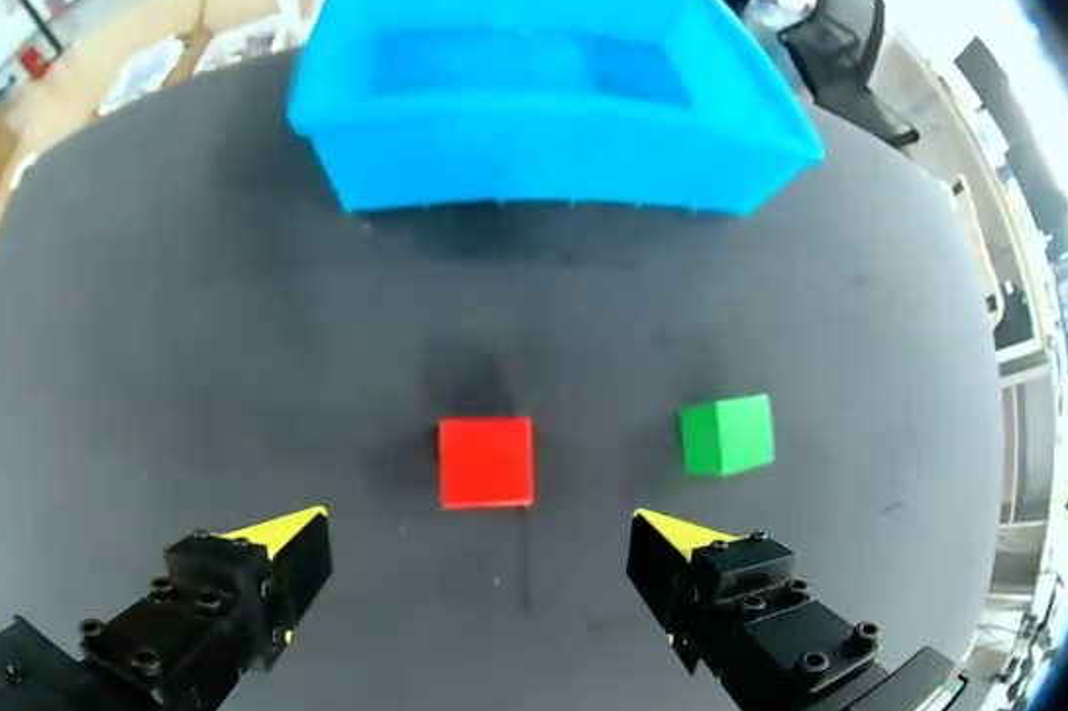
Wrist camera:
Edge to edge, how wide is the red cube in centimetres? 3.2
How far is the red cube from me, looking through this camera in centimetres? 13.4
